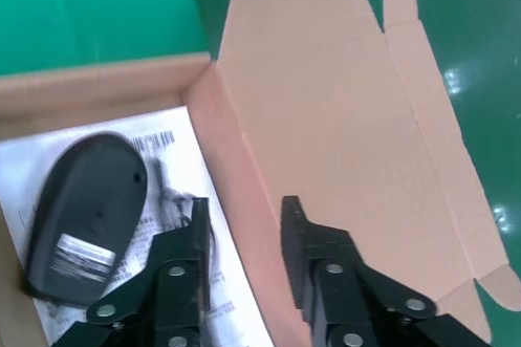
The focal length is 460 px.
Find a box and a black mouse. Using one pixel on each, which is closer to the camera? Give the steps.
Box: at (323, 113), depth ≈ 34.9 cm
Black mouse: at (91, 199), depth ≈ 26.4 cm
Depths: 26.4 < 34.9
Closer: black mouse
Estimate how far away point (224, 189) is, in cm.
34.1
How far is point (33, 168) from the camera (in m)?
0.285
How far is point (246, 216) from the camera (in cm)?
33.2
